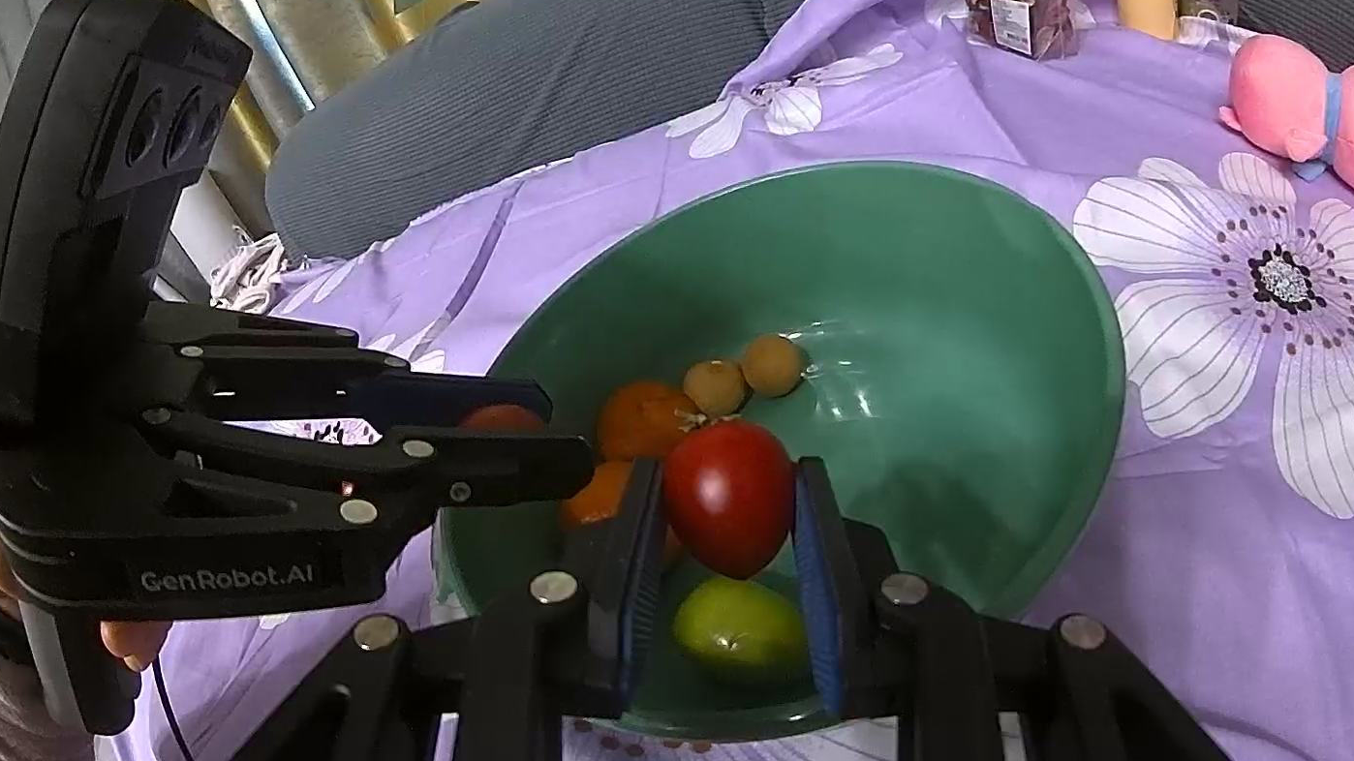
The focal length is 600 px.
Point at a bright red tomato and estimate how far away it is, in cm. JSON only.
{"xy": [727, 481], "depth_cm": 10.6}
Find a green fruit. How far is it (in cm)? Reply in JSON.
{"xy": [738, 630], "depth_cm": 14.9}
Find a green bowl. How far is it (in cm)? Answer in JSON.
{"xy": [959, 403], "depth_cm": 20.9}
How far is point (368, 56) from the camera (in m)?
0.96
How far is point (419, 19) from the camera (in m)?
0.90
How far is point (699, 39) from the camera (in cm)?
57.5
